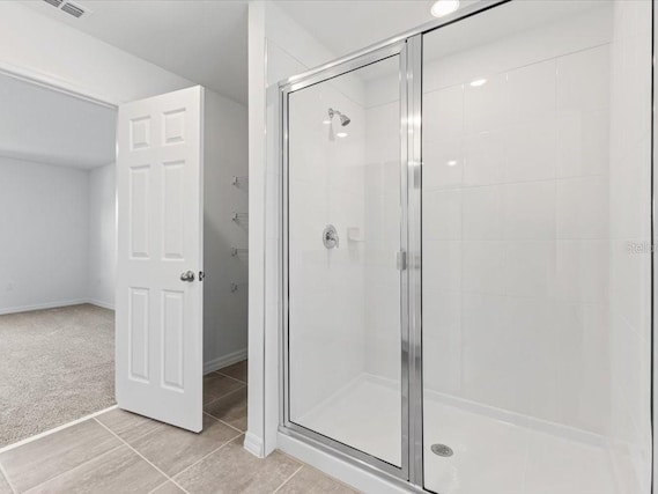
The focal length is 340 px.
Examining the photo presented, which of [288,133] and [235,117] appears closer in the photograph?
[288,133]

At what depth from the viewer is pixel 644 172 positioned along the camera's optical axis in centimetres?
110

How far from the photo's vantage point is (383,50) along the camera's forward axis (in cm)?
162

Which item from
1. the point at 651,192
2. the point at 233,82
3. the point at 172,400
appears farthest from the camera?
the point at 233,82

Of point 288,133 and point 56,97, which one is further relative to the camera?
point 56,97

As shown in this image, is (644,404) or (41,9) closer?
(644,404)

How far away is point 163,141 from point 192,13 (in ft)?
2.55

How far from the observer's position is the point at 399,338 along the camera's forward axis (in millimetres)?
1728

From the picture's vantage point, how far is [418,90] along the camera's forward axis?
1.59m

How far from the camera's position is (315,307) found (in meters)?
2.06

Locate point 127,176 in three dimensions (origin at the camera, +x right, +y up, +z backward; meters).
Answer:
(-1.41, 0.49, -2.28)

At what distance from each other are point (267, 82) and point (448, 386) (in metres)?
2.01

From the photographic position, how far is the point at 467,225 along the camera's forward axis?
2.04 m

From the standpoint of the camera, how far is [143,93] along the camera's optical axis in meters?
2.49

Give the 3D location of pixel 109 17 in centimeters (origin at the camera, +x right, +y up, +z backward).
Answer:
(-134, 139, -198)

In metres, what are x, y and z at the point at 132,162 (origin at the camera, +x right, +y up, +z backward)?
(-1.36, 0.58, -2.26)

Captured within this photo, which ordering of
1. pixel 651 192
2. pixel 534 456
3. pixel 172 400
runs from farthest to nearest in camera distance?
pixel 172 400 → pixel 534 456 → pixel 651 192

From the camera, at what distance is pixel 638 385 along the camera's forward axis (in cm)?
116

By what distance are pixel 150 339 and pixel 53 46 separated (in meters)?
1.91

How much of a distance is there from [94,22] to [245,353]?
291 centimetres

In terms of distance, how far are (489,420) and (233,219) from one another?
261 centimetres

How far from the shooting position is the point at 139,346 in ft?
7.33

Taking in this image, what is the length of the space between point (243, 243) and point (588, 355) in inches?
109
